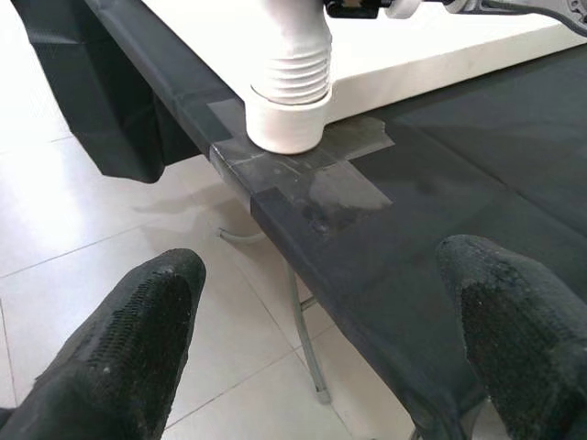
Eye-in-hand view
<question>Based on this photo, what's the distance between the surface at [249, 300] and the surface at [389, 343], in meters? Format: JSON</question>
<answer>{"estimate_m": 0.783}</answer>
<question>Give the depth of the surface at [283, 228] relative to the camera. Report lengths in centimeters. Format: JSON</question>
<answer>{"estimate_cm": 22.9}</answer>
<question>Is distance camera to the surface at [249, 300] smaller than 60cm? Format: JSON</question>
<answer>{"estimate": false}</answer>
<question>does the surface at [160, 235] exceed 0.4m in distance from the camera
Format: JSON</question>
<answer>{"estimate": true}</answer>
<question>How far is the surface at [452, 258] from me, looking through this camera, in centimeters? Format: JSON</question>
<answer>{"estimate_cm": 9.2}</answer>
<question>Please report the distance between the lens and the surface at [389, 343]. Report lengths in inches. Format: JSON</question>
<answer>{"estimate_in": 7.2}</answer>
